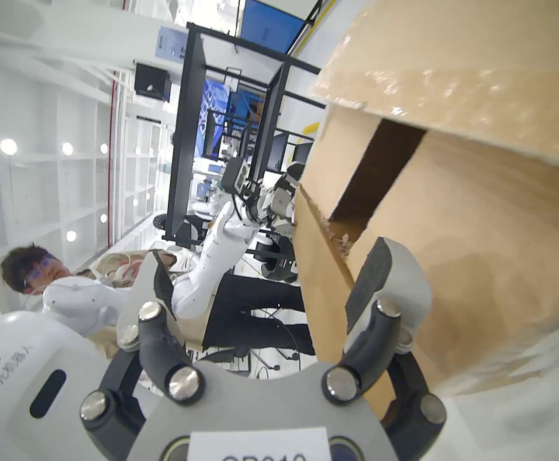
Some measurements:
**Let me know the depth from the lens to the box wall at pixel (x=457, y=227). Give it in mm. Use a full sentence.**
The box wall at pixel (x=457, y=227) is at a depth of 108 mm.

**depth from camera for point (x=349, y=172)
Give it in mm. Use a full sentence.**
In camera coordinates, point (x=349, y=172) has a depth of 230 mm.

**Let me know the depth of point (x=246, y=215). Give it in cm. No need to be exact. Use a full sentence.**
The camera sees point (x=246, y=215) at a depth of 48 cm.

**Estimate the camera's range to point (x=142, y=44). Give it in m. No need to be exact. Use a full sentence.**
Point (x=142, y=44) sits 2.61 m from the camera.

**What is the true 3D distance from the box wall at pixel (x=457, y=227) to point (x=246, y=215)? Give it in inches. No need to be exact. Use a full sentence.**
Point (x=246, y=215) lies at a distance from the box wall at pixel (x=457, y=227) of about 16 in.

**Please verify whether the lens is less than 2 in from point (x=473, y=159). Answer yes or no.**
No

